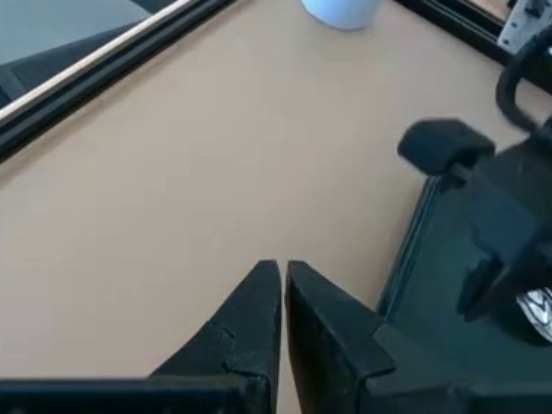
depth at pixel [127, 12]: 173 cm.
Euclidean distance pixel [449, 45] to pixel [127, 12]: 146 cm.
lens-to-pixel [261, 299] distance: 8 cm.
real distance pixel [549, 19] to pixel [465, 44]: 10 cm.
Euclidean pixel [294, 29]–pixel [142, 251]: 33 cm.
farther one between pixel [142, 251] and pixel [549, 19]: Pixel [549, 19].
pixel [294, 29] distance from lens: 54 cm.
viewer distance to pixel [465, 44]: 64 cm.
